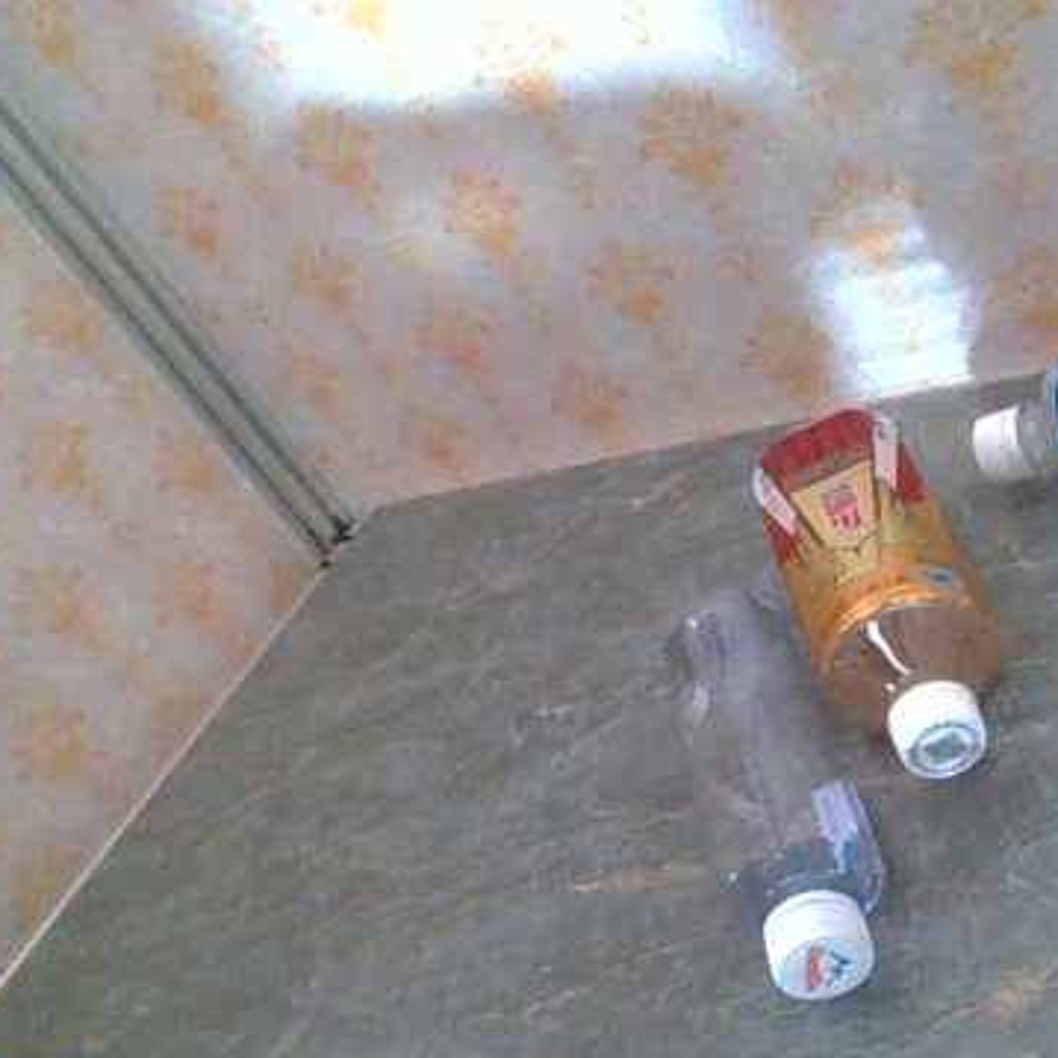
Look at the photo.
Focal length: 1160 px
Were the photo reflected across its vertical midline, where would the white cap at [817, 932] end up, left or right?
left
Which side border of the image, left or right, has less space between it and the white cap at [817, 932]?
right
